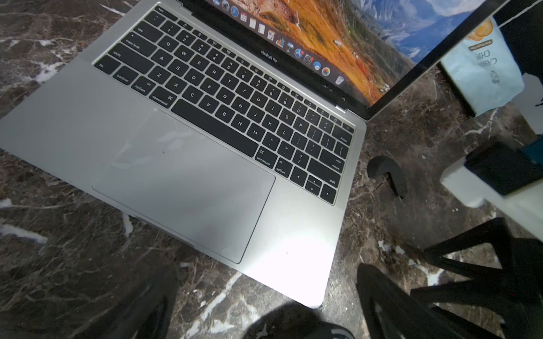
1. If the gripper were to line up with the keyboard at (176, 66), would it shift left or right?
left
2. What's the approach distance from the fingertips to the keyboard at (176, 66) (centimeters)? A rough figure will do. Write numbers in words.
seventeen centimetres
